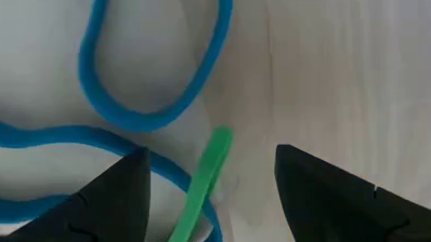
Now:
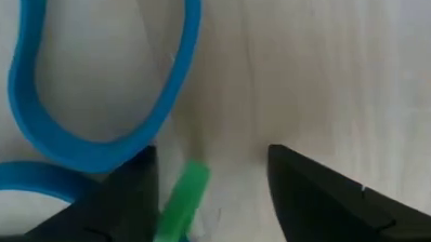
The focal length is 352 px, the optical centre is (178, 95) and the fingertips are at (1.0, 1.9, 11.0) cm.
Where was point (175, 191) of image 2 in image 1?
[207, 149]
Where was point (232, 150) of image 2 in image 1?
[250, 127]
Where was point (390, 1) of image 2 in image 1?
[388, 5]
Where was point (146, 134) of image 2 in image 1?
[177, 111]
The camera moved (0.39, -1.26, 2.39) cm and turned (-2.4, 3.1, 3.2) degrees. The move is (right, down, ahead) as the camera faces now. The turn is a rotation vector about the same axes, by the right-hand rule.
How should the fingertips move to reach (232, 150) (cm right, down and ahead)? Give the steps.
Match in image 1: (250, 127)
Lens distortion: small
Corrected for the turn = (250, 127) rotated by (2.4, -3.1, -3.2) degrees = (231, 108)
Parallax in y = 108 - 150 = -42 px
Pixels from centre = 108 - 95 = 13 px
Depth = (focal length * move down - pixels from centre * move ahead) / parallax = (352 * (-1.26) - 13 * 2.39) / (-42) = (-443.52 - 31.07) / (-42) = -474.59 / (-42) = 11.3 cm
Right of the camera = (x - centre x) * depth / focal length = (232 - 178) * 11.3 / 352 = 1.7 cm
Down from the camera = (y - centre y) * depth / focal length = (150 - 95) * 11.3 / 352 = 1.8 cm
From the fingertips = (right, down, depth) - fingertips = (1.7, 1.8, 11.3) - (1.0, 1.9, 11.0) = (0.7, -0.1, 0.3) cm
Between the fingers? yes
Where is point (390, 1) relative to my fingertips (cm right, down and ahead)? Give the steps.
Match in image 1: (388, 5)
Lens distortion: small
Corrected for the turn = (388, 5) rotated by (2.4, -3.1, -3.2) degrees = (360, -19)
Parallax in x = 360 - 390 = -30 px
Pixels from centre = 360 - 178 = 182 px
Depth = (focal length * move right - pixels from centre * move ahead) / parallax = (352 * 0.39 - 182 * 2.39) / (-30) = (137.28 - 434.98) / (-30) = -297.7 / (-30) = 9.9 cm
Right of the camera = (x - centre x) * depth / focal length = (390 - 178) * 9.9 / 352 = 6.0 cm
Down from the camera = (y - centre y) * depth / focal length = (1 - 95) * 9.9 / 352 = -2.6 cm
From the fingertips = (right, down, depth) - fingertips = (6.0, -2.6, 9.9) - (1.0, 1.9, 11.0) = (5.0, -4.5, -1.1) cm
Between the fingers? no
